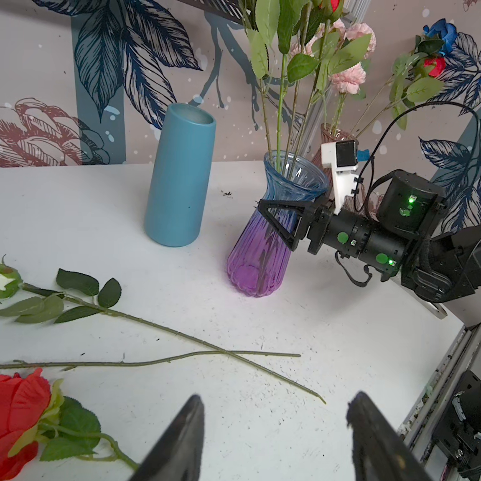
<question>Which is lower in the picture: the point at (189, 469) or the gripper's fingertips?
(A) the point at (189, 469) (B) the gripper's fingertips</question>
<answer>(A)</answer>
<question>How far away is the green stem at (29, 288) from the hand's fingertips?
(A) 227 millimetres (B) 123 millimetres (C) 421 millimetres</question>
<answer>(C)</answer>
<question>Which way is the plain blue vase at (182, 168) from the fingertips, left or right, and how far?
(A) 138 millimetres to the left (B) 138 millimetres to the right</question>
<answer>(A)</answer>
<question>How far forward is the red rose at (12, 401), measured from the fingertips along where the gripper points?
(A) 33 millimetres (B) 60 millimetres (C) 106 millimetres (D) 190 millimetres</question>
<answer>(C)</answer>
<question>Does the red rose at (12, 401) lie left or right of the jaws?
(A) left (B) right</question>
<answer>(A)</answer>
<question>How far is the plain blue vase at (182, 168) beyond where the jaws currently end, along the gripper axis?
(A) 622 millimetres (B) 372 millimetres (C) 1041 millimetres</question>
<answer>(B)</answer>
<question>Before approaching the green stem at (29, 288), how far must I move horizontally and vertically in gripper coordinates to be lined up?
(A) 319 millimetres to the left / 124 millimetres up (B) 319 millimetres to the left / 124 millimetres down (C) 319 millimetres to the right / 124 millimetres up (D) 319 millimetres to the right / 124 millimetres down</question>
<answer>(B)</answer>
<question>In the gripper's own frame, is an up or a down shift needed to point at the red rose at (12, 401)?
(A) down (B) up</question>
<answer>(A)</answer>
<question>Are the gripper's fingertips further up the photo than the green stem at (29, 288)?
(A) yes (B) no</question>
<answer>(B)</answer>
